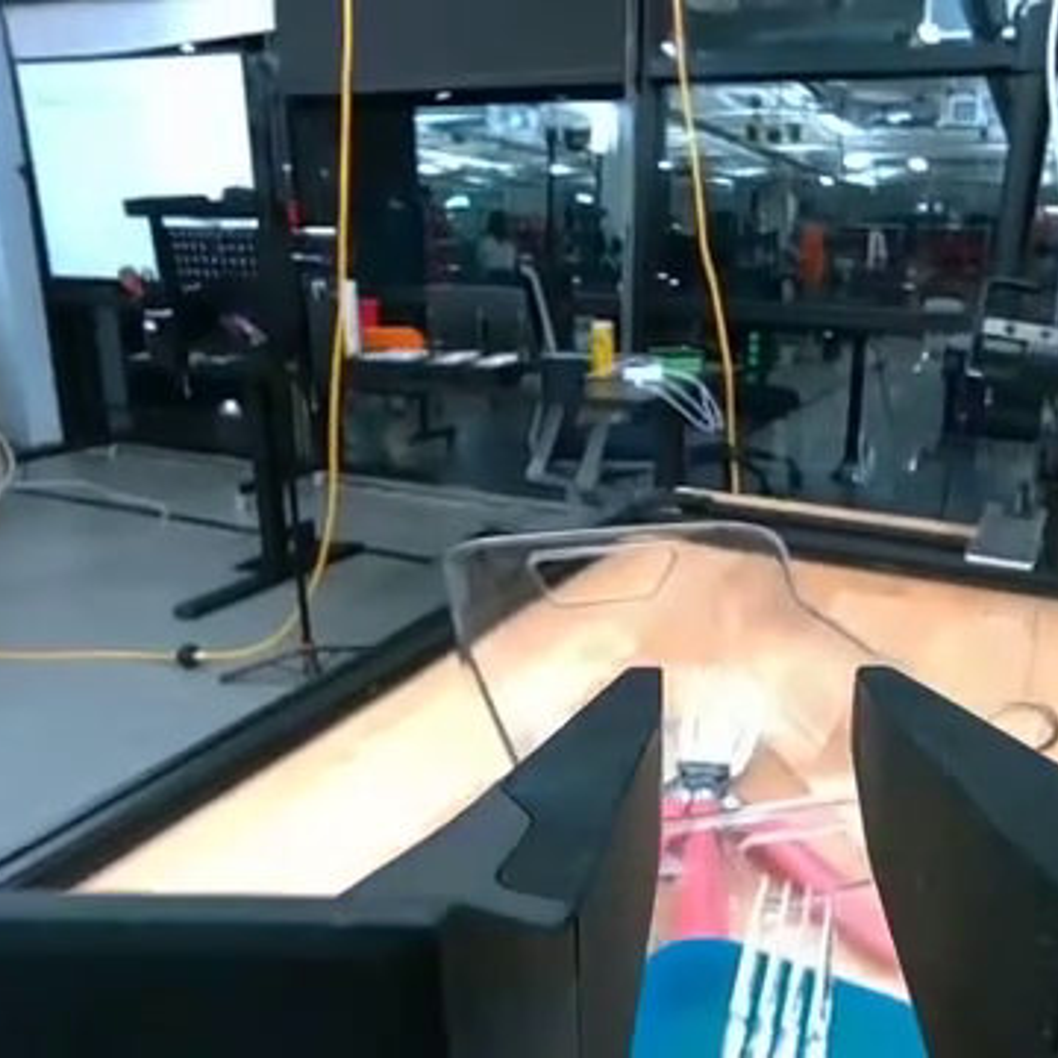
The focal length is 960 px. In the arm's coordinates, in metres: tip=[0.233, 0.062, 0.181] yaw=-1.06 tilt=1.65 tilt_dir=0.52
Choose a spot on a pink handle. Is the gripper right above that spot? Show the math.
Pink handle: pixel (792, 862)
Going straight down, the gripper lands: below the picture
Offset right in the picture ~ 0.047 m
Offset up in the picture ~ 0.235 m
Picture right, in the arm's axes = (cos(yaw), sin(yaw)) = (cos(-1.06), sin(-1.06)) = (0.489, -0.872)
Picture up, in the arm's axes = (-sin(yaw), cos(yaw)) = (0.872, 0.489)
Move = offset right * picture right + offset up * picture up = 0.047 * (0.489, -0.872) + 0.235 * (0.872, 0.489) = (0.228, 0.074) m
Goal = tip + move = (0.233, 0.062) + (0.228, 0.074) = (0.461, 0.136) m
Length of the move = sqrt(0.228**2 + 0.074**2) = 0.240 m
Lined up (within 0.02 m)? 0.240 >= 0.02, so no
